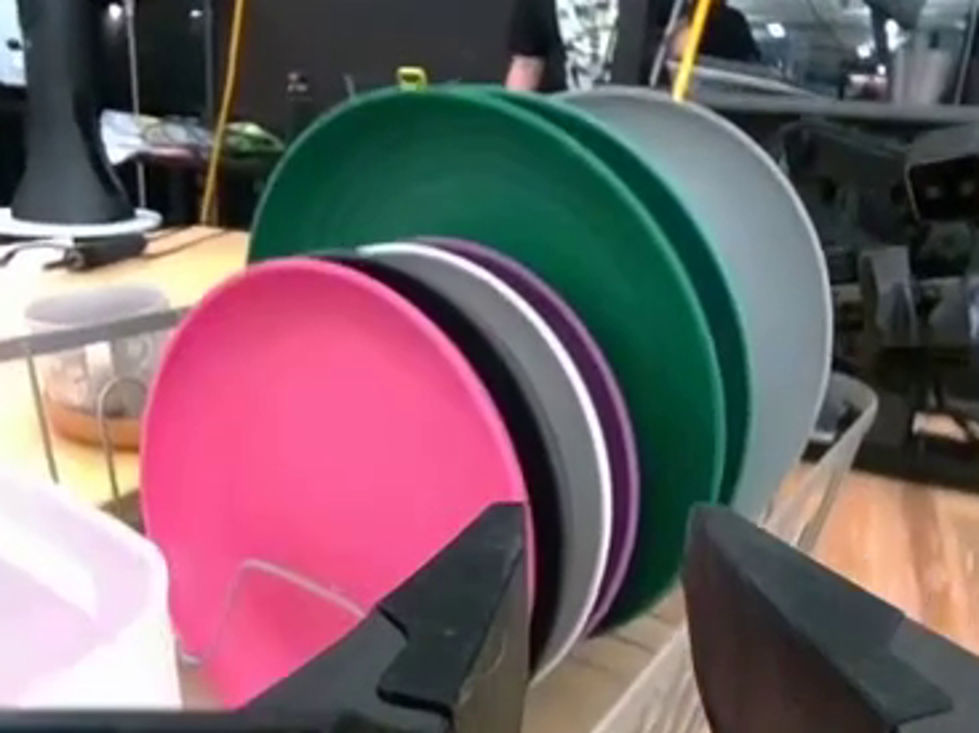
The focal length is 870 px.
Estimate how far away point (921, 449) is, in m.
0.669
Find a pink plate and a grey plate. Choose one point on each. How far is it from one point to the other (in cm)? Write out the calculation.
Pink plate: at (326, 446), depth ~ 30.7 cm
Grey plate: at (710, 161), depth ~ 41.8 cm
Offset across the image ~ 20.9 cm
Depth offset = 41.8 - 30.7 = 11.1 cm
Straight-line distance = sqrt(offset across the image**2 + depth offset**2) = sqrt(20.9**2 + 11.1**2) = 23.7 cm
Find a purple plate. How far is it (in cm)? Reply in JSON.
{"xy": [521, 281], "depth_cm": 31.4}
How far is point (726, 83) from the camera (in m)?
1.018
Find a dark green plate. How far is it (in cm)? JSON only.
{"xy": [438, 161], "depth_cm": 34.2}
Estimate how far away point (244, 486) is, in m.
0.333
